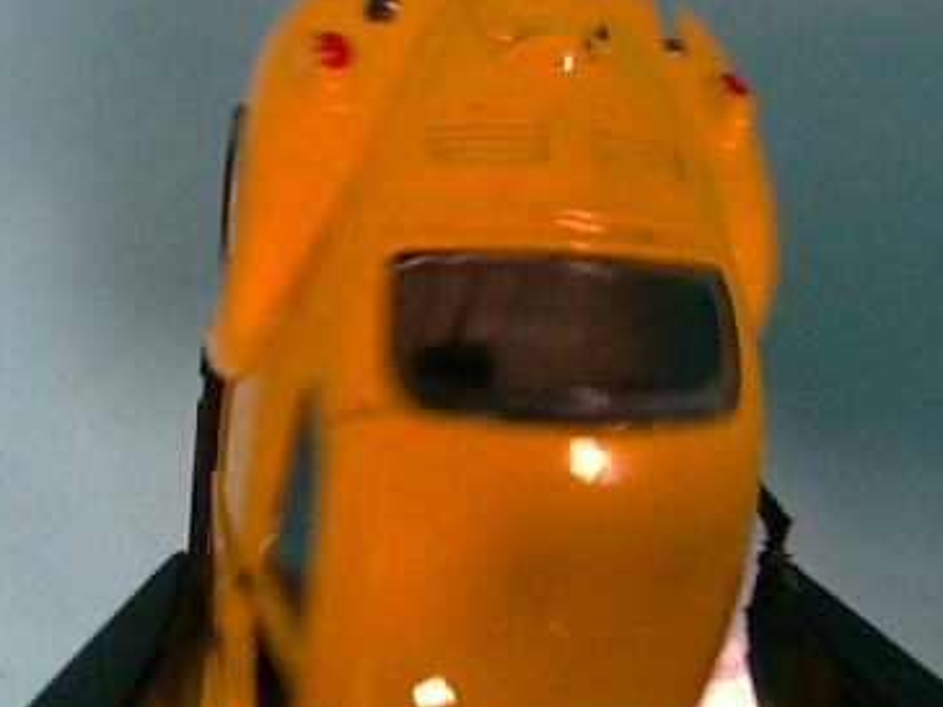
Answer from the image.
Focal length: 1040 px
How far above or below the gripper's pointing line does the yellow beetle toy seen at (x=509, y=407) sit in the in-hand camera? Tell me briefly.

Estimate: 3.0 cm up.

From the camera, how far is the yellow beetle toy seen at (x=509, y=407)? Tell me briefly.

Approximately 7.1 cm.

